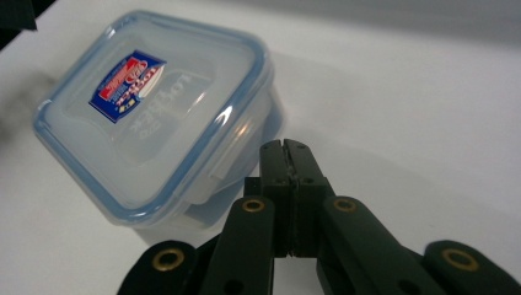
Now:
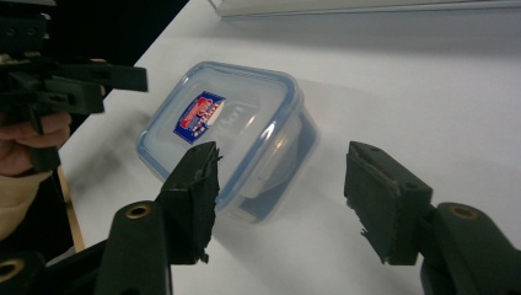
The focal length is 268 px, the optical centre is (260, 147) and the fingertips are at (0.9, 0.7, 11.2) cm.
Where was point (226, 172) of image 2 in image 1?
[164, 168]
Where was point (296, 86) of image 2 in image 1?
[267, 54]
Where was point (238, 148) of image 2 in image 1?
[183, 133]
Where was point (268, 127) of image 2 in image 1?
[226, 106]
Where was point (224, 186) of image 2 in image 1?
[161, 188]
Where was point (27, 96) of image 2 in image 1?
out of view
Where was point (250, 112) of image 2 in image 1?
[200, 84]
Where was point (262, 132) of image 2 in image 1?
[218, 113]
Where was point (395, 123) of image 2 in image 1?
[374, 113]
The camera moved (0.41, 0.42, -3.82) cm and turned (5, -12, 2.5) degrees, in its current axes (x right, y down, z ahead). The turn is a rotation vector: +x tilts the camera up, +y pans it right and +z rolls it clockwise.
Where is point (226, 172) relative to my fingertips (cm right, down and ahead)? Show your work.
Match in image 1: (164, 168)
Lens distortion: small
Corrected for the turn = (164, 168) rotated by (-5, 12, -2.5) degrees = (224, 193)
Shift in y = 193 - 172 = 21 px
Pixels from centre = 193 - 147 = 46 px
Depth = (focal length * move down - pixels from centre * move ahead) / shift = (268 * 0.42 - 46 * (-3.82)) / 21 = (112.56 - (-175.72)) / 21 = 288.28 / 21 = 13.7 cm
Right of the camera = (x - centre x) * depth / focal length = (226 - 260) * 13.7 / 268 = -1.7 cm
Down from the camera = (y - centre y) * depth / focal length = (172 - 147) * 13.7 / 268 = 1.3 cm
Offset = (right, down, depth) - fingertips = (-1.7, 1.3, 13.7) - (0.9, 0.7, 11.2) = (-2.6, 0.6, 2.5) cm
Between the fingers? no
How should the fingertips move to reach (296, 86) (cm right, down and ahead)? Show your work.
Match in image 1: (267, 54)
Lens distortion: small
Corrected for the turn = (267, 54) rotated by (-5, 12, -2.5) degrees = (320, 76)
Shift in x = 320 - 296 = 24 px
Pixels from centre = 320 - 260 = 60 px
Depth = (focal length * move right - pixels from centre * move ahead) / shift = (268 * 0.41 - 60 * (-3.82)) / 24 = (109.88 - (-229.2)) / 24 = 339.08 / 24 = 14.1 cm
Right of the camera = (x - centre x) * depth / focal length = (296 - 260) * 14.1 / 268 = 1.9 cm
Down from the camera = (y - centre y) * depth / focal length = (86 - 147) * 14.1 / 268 = -3.2 cm
Offset = (right, down, depth) - fingertips = (1.9, -3.2, 14.1) - (0.9, 0.7, 11.2) = (1.0, -3.9, 2.9) cm
Between the fingers? no
